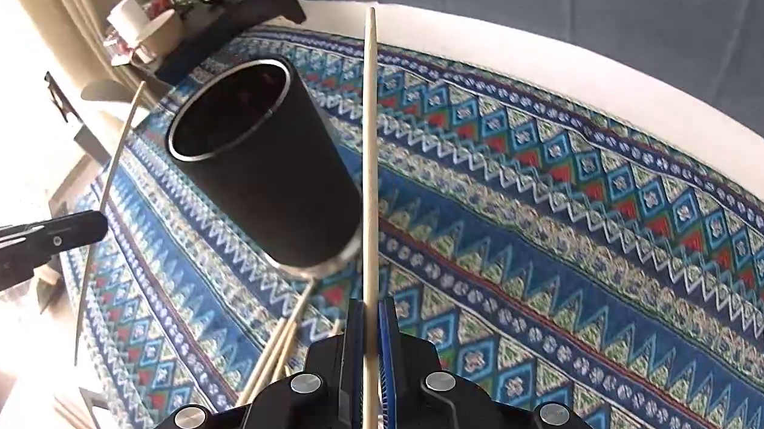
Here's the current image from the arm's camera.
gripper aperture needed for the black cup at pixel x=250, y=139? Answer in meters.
approximately 0.096 m
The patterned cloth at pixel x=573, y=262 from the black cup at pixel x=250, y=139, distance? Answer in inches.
approximately 10.2 in
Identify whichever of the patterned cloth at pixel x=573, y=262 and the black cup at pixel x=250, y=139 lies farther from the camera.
the patterned cloth
